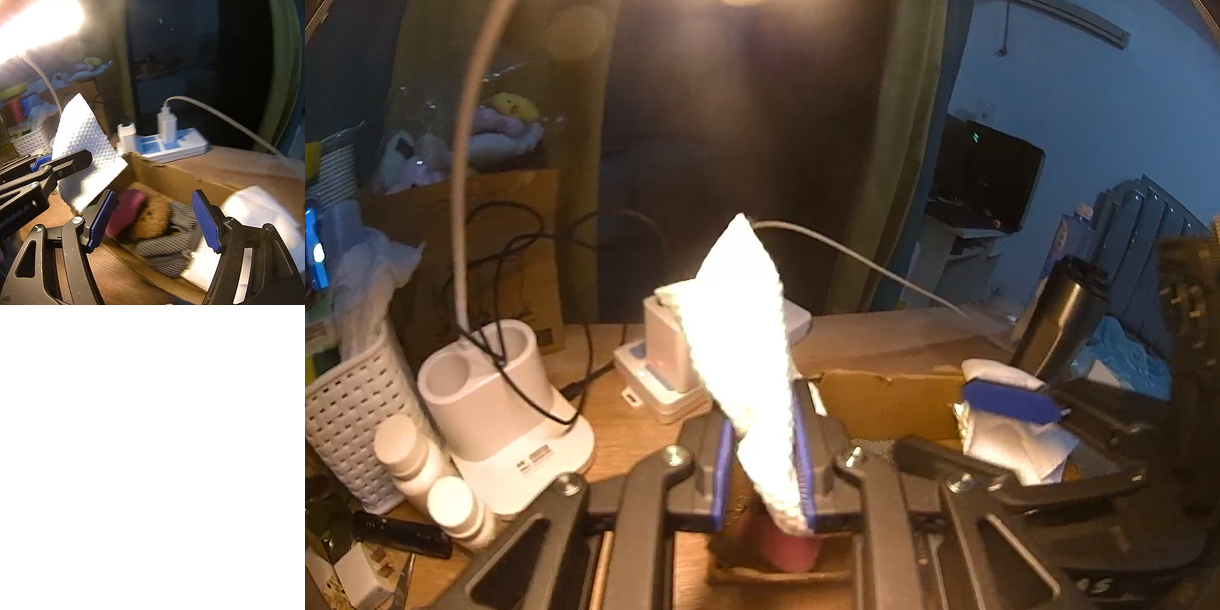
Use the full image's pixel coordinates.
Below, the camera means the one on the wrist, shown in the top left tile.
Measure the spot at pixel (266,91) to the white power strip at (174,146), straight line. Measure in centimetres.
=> Approximately 64.7 centimeters
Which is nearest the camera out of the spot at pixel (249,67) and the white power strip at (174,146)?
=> The white power strip at (174,146)
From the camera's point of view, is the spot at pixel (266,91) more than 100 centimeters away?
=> No
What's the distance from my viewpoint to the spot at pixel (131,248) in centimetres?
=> Approximately 16.9 centimeters
